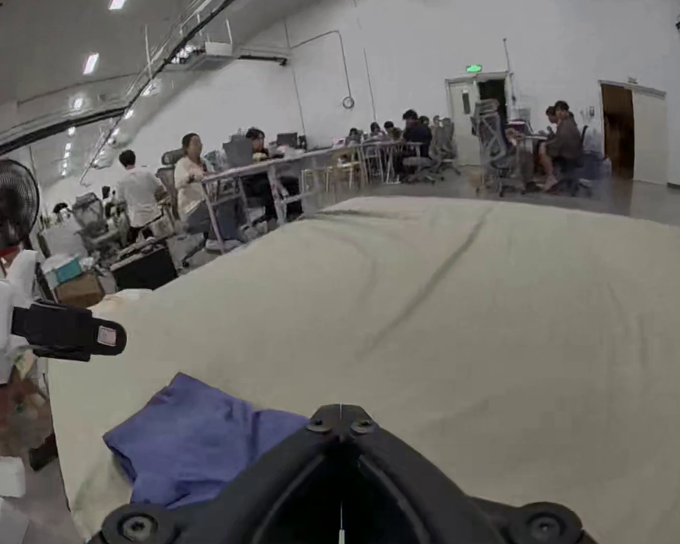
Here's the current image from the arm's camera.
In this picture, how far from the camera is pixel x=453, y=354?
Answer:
about 37.9 cm
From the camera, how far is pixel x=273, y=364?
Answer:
about 42.5 cm
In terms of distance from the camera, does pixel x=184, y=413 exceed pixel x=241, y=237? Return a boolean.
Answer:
false
